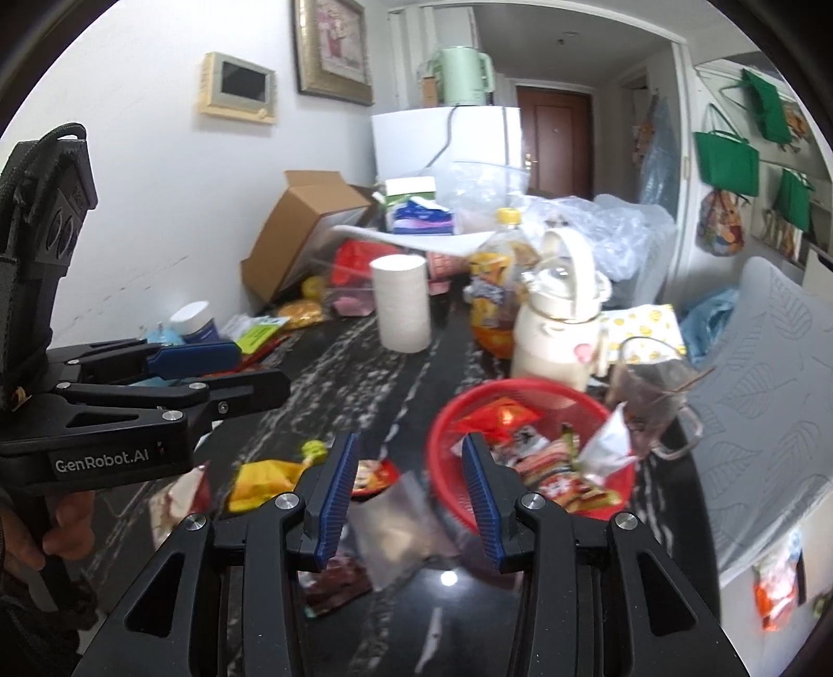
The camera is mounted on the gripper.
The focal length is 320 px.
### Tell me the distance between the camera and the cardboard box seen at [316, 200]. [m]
0.518

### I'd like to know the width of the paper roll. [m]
0.073

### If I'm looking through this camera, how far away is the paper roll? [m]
0.403

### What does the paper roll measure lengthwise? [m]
0.141

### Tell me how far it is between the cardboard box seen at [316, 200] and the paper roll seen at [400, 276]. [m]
0.265

